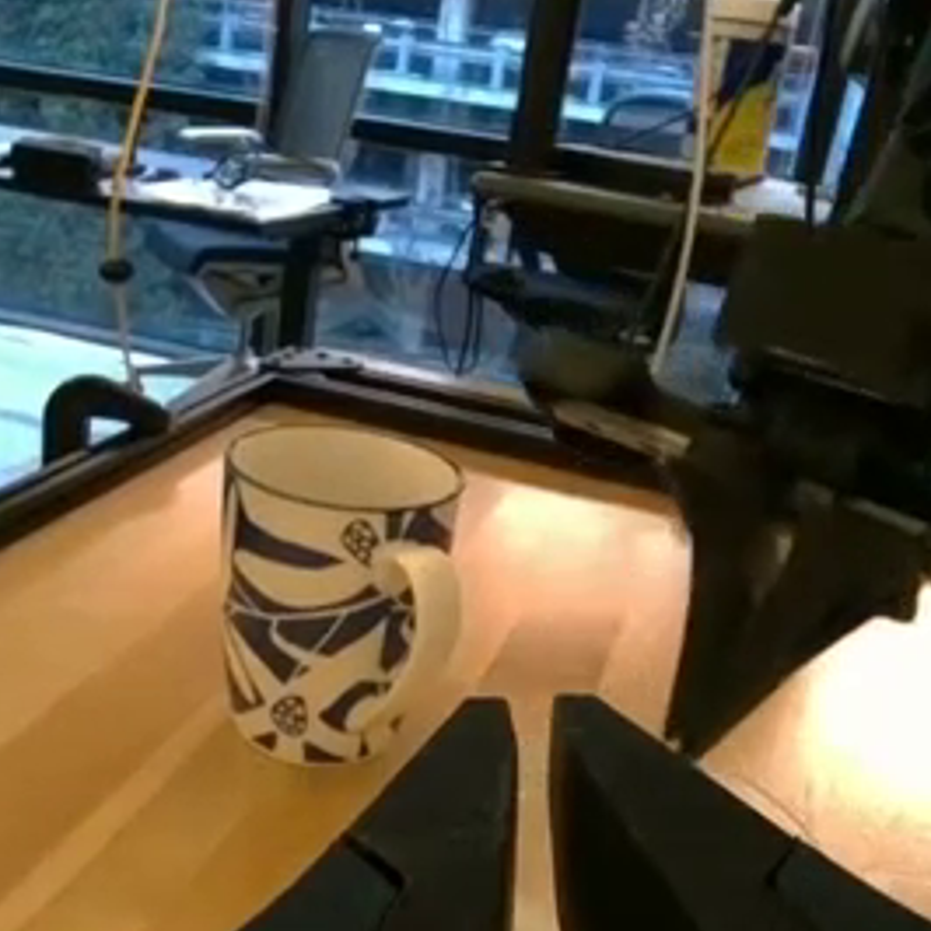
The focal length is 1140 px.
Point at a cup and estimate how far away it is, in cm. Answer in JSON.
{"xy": [341, 610], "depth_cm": 38.1}
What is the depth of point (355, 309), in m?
3.171
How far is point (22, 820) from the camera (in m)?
0.364
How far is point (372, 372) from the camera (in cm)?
86.2
